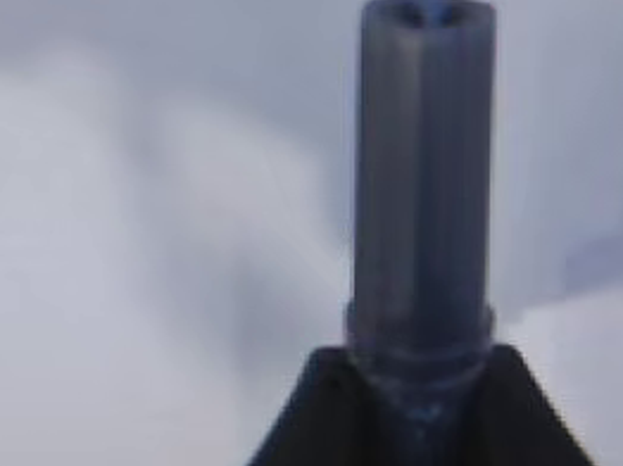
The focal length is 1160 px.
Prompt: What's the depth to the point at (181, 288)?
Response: 15 cm

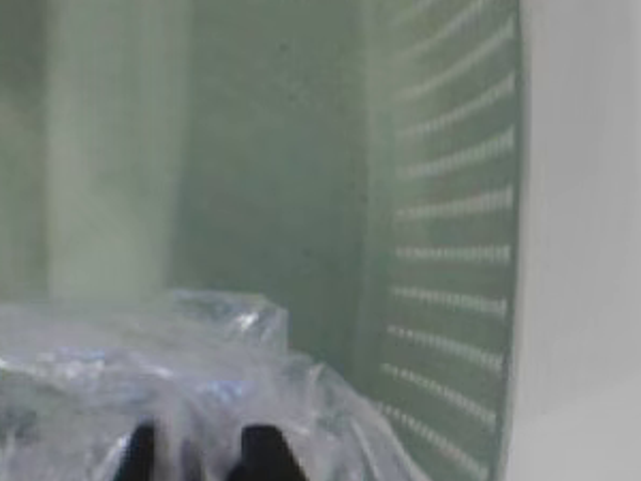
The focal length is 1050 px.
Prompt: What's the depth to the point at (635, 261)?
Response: 30 cm

